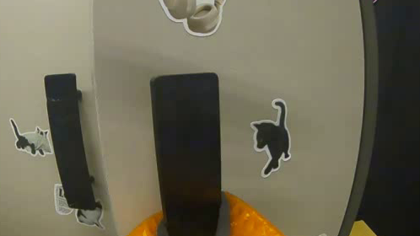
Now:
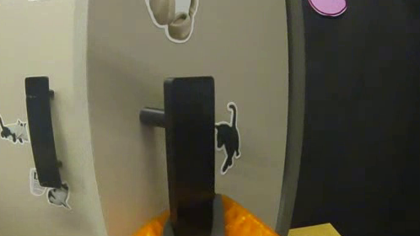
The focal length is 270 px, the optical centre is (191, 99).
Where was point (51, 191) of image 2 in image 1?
[81, 210]
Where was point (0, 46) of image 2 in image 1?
[14, 38]
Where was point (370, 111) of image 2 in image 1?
[405, 105]
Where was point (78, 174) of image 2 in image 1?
[117, 189]
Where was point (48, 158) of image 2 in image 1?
[78, 172]
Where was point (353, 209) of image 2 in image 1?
[383, 207]
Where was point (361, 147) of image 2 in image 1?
[395, 143]
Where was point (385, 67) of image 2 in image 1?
[417, 59]
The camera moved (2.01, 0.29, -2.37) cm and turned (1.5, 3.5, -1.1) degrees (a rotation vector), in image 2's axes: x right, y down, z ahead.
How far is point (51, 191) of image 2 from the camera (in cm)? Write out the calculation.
Same point in image 1: (81, 210)
Lens distortion: too large to triangulate
Estimated depth: about 13.7 cm
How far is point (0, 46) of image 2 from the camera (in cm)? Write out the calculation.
Same point in image 1: (14, 38)
Lens distortion: too large to triangulate
Estimated depth: about 12.4 cm
